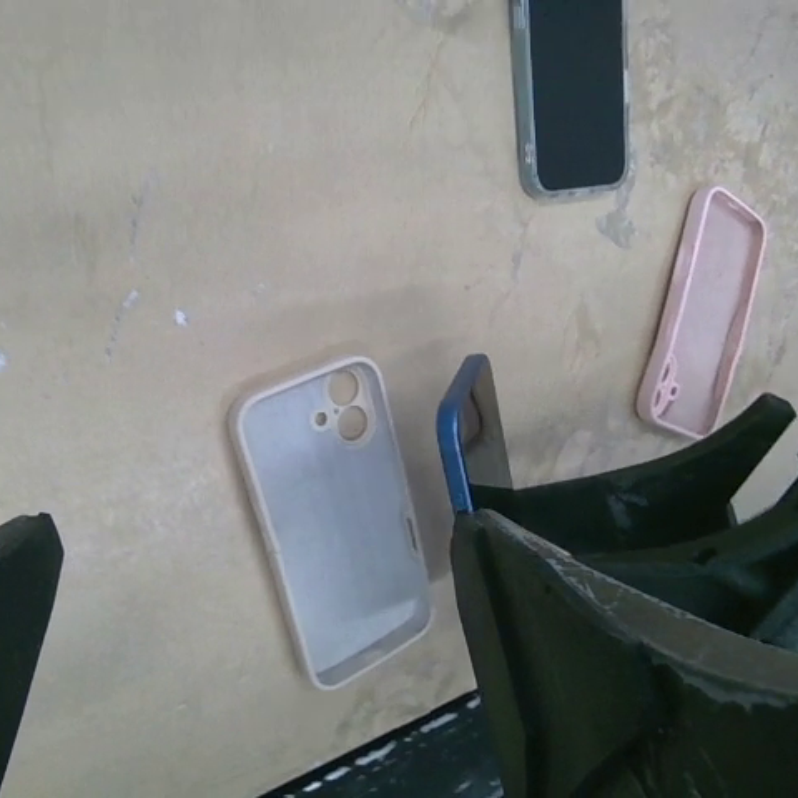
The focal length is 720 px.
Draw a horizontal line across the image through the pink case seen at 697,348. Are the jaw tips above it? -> no
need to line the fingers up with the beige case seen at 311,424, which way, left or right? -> right
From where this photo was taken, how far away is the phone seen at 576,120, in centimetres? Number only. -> 36.9
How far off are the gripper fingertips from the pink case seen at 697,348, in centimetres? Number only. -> 41.1
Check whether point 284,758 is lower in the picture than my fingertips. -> yes
